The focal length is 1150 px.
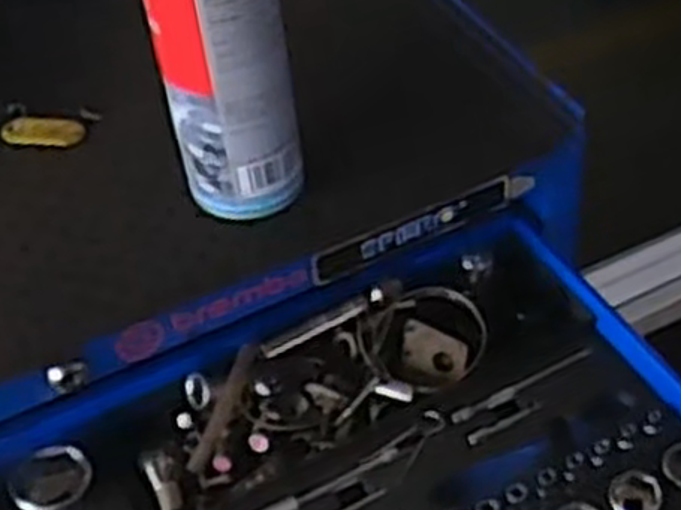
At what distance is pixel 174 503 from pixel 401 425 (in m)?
0.13

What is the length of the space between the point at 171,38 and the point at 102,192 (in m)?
0.12

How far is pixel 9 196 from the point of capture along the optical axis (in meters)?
0.68

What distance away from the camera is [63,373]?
0.62m

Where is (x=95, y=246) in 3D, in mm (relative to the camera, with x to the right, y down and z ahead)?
(-130, -4, 653)

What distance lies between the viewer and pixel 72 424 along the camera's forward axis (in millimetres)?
643

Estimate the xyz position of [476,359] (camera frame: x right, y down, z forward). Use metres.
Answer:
(0.080, 0.062, 0.674)

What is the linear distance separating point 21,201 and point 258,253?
13.7 cm

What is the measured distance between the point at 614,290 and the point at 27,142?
123.8 cm

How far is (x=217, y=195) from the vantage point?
2.129 feet

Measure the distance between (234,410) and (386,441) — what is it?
0.09 metres

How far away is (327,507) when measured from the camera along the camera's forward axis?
24.61 inches

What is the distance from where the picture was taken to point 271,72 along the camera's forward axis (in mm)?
610

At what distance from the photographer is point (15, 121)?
0.73m

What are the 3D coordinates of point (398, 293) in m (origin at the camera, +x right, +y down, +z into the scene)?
(0.036, 0.024, 0.691)

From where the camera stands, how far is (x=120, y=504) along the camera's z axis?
0.63m

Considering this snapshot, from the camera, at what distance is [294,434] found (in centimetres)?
65.8

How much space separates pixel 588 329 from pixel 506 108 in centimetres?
15.4
